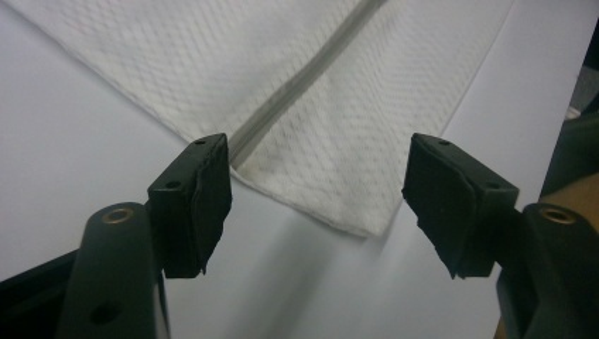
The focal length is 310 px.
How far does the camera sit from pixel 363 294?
0.138 m

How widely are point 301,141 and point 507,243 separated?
111mm

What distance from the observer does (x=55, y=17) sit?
18.4 centimetres

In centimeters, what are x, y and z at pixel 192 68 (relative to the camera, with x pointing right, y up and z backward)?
(-6.3, 5.9, -18.0)

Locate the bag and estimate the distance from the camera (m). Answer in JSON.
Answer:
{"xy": [332, 141], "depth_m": 0.169}

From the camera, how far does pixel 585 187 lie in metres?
0.214

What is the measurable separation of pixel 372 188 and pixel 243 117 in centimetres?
8.0

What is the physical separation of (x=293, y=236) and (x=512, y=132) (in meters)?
0.152

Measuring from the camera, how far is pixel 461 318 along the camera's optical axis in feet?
0.455

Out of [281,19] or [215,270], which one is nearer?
[215,270]

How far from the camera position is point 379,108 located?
0.598 ft

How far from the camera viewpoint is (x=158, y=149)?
15.7 centimetres

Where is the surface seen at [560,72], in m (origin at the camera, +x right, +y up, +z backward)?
(0.186, 0.069, -0.217)

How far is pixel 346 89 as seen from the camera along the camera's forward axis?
185mm

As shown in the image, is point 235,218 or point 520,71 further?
point 520,71

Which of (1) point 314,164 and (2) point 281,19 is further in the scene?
(2) point 281,19

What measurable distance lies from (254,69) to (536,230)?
0.159m

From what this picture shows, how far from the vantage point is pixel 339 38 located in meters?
0.200
